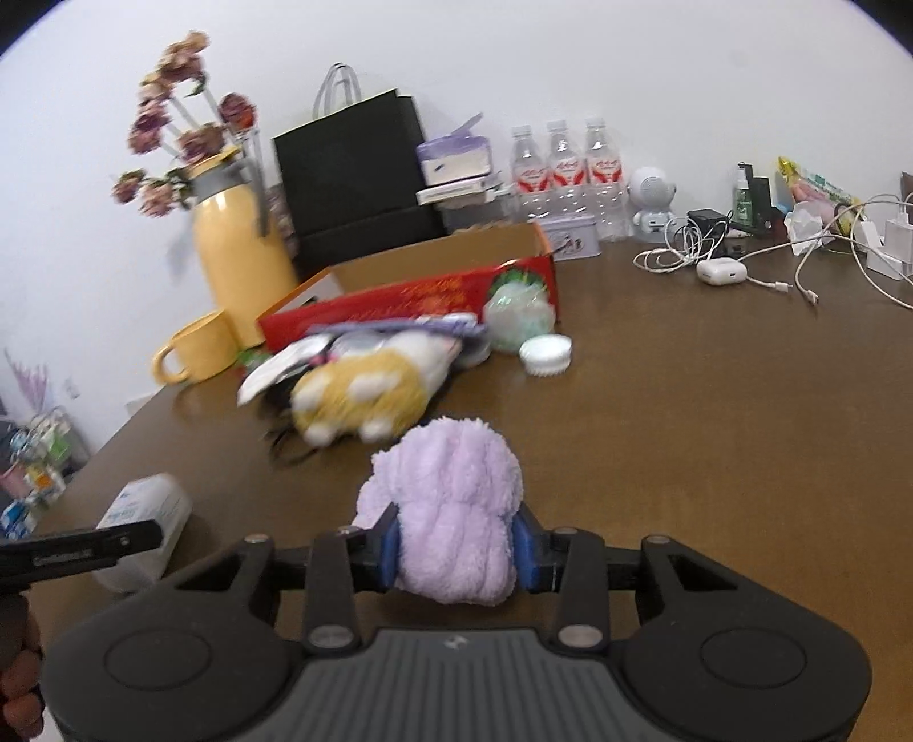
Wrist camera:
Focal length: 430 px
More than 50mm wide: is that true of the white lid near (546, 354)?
no
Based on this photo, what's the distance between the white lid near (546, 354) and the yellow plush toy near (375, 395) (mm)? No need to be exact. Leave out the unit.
134
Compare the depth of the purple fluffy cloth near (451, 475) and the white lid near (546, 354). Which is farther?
white lid
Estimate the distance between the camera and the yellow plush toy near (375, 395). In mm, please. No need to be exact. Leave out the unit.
267
